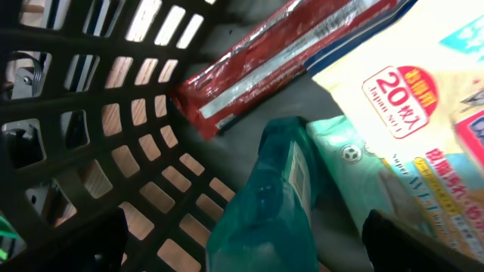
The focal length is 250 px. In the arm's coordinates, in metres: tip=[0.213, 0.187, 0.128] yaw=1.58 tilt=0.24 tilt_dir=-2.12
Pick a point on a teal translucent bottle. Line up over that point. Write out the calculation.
Teal translucent bottle: pixel (261, 241)
Going straight down, the gripper lands at: (241, 223)
Gap right in the image ~ 0.009 m
Gap up in the image ~ 0.009 m, after correcting for the viewing angle (in raw pixels, the point is below the landing spot)
Image right, in the arm's axes = (cos(yaw), sin(yaw)) = (cos(1.58), sin(1.58)) = (-0.009, 1.000)
Image up, in the arm's axes = (-sin(yaw), cos(yaw)) = (-1.000, -0.009)
Move = gap right * image right + gap up * image up = 0.009 * (-0.009, 1.000) + 0.009 * (-1.000, -0.009) = (-0.009, 0.009) m
New position = tip + move = (0.213, 0.187) + (-0.009, 0.009) = (0.204, 0.196) m
Distance to move = sqrt((-0.009)**2 + 0.009**2) = 0.013 m
Lined up before the move (within 0.02 m)? 0.013 < 0.02, so yes
